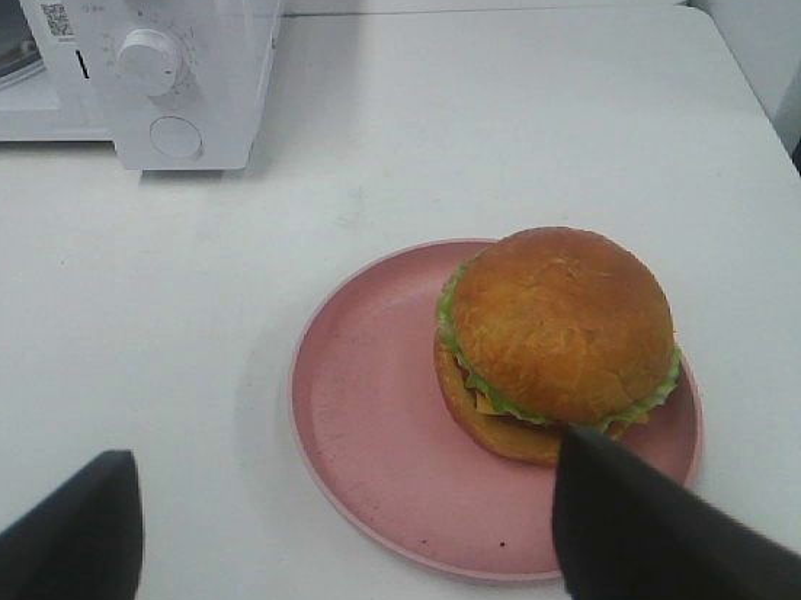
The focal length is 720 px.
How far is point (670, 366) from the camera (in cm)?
35.6
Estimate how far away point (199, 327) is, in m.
0.460
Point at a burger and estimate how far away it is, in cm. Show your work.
Pixel: (554, 334)
Opposite edges: (440, 388), (663, 294)
Size in the image = √((663 − 440)² + (388 − 294)²) = 242 px
Actual size ≈ 11.9 cm
Depth = focal length × actual size / size in the image = 720 × 11.9 / 242 = 35.4 cm
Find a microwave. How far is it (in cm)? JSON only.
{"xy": [153, 67], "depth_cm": 44.9}
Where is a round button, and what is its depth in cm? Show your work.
Pixel: (176, 138)
Opposite edges: (151, 137), (201, 137)
Size in the image = 201 − 151 = 50 px
Actual size ≈ 3.5 cm
Depth = focal length × actual size / size in the image = 720 × 3.5 / 50 = 50.4 cm
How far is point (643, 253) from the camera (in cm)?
48.2
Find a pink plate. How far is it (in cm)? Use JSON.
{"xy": [463, 510], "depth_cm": 37.1}
